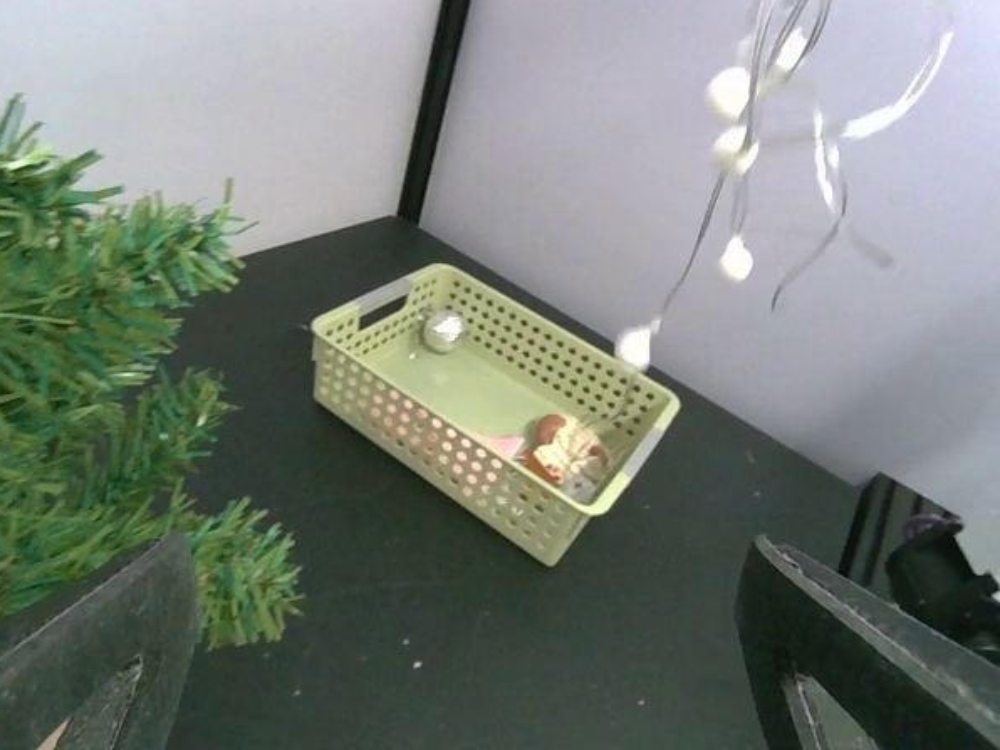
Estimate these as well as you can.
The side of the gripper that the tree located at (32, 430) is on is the left.
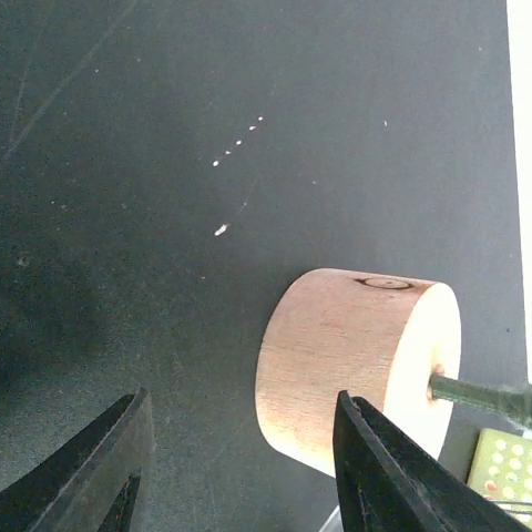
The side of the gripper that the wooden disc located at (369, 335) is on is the right.
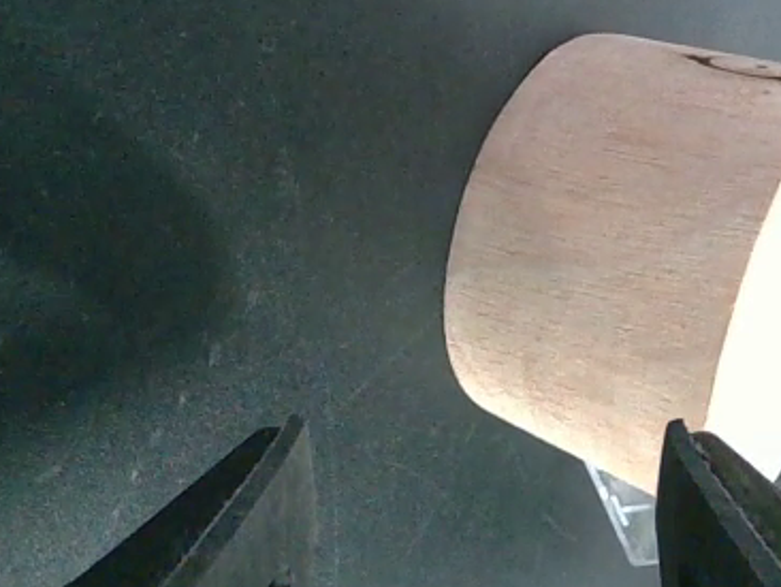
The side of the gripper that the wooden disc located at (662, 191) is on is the right.
